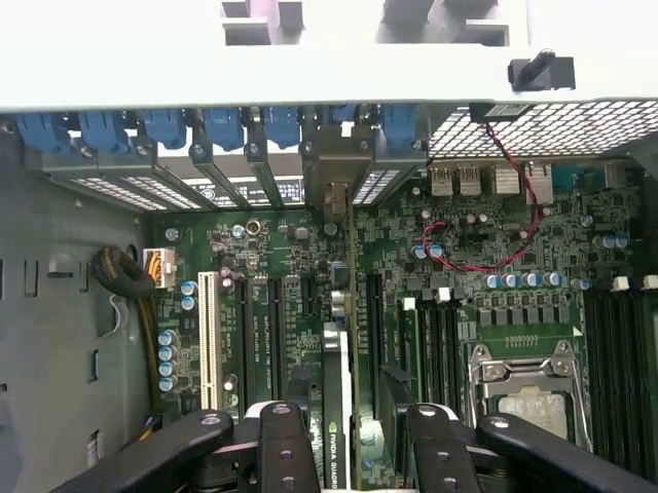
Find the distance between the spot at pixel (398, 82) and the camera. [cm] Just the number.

11.2

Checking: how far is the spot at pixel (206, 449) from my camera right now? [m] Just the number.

0.089

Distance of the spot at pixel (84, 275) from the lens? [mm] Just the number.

187

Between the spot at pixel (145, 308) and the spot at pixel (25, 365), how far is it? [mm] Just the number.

94

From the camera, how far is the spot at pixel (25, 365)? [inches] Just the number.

5.8

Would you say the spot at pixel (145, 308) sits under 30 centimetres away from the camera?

Yes.

